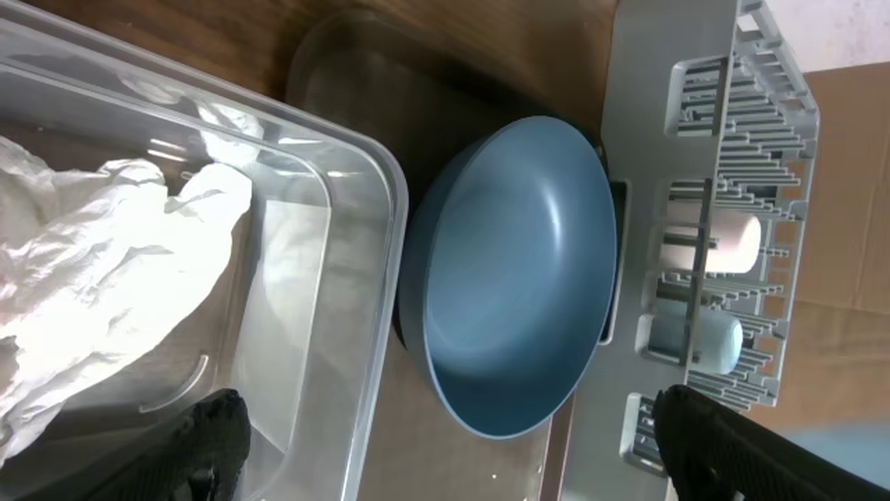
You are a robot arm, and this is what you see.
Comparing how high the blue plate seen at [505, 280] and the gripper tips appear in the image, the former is higher.
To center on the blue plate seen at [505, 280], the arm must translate right.
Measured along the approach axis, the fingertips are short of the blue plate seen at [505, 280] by 0.222 metres.
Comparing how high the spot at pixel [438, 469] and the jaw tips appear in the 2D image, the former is lower.
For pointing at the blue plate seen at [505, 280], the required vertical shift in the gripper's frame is down.
